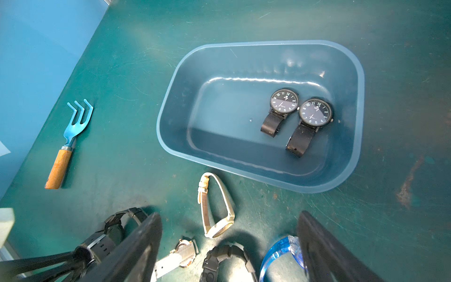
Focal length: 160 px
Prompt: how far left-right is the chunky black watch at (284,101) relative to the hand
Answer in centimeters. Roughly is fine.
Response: From here, 9 cm to the right.

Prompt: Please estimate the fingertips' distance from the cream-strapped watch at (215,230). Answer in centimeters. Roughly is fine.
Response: Estimated at 12 cm.

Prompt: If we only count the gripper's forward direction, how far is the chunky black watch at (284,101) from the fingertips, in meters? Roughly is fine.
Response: 0.17 m or so.

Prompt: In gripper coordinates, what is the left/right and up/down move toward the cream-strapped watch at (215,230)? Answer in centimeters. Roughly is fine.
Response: Go 1 cm to the left and 10 cm down.

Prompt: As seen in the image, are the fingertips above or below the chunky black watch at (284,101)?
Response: The fingertips appear below the chunky black watch at (284,101) in the image.

